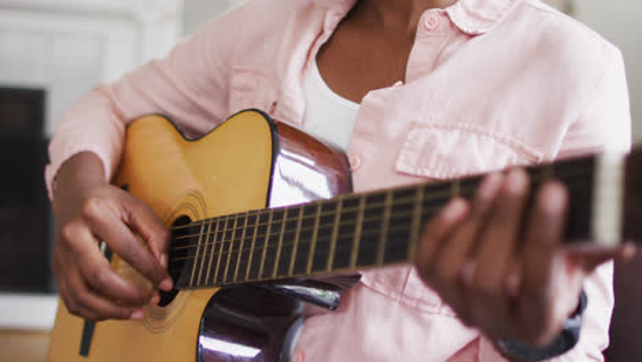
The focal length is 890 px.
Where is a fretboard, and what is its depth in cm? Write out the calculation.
Location: (342, 231)
Endpoints: (169, 263), (593, 181)
Size in pixels = sqrt((593 - 169)^2 + (263 - 181)^2) = 432 px
Real size: about 41.0 cm
Distance from the camera = focal length * real size / size in pixels = 890 * 41.0 / 432 = 84.5 cm
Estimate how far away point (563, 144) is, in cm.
96.7
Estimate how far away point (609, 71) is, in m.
0.964
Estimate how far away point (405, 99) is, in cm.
104.9
